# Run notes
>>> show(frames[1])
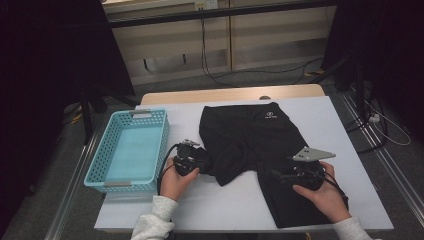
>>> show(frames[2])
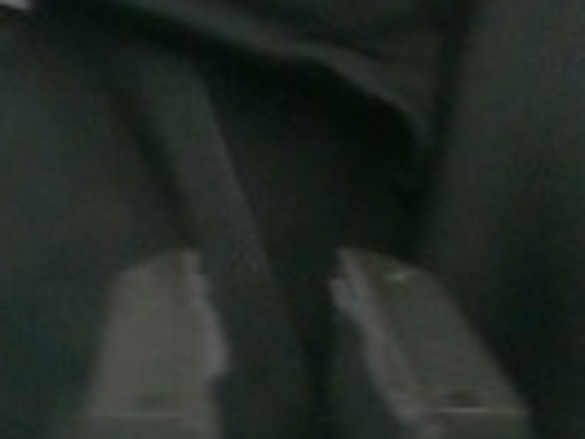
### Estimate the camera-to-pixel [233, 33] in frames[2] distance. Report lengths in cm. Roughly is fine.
13 centimeters.

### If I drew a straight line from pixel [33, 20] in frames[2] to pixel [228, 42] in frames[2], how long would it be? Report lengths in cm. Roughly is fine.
3 centimeters.

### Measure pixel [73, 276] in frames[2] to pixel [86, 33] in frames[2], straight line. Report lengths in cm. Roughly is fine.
4 centimeters.

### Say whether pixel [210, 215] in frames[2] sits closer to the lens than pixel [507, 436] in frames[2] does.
No.

